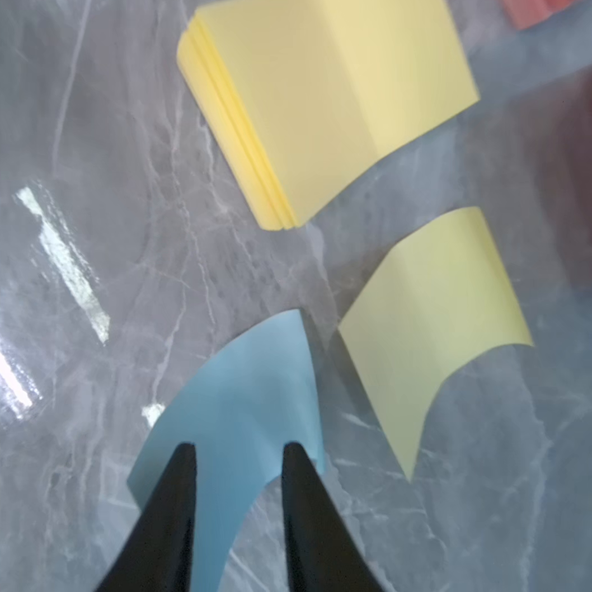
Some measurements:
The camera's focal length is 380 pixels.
The horizontal and vertical correction to target the curled yellow page at pixel (x=436, y=308) is 6.7 cm to the right and 1.3 cm up.
Along where the gripper points, the separation between its tips and the curled yellow page at pixel (x=436, y=308) is 4.5 cm.
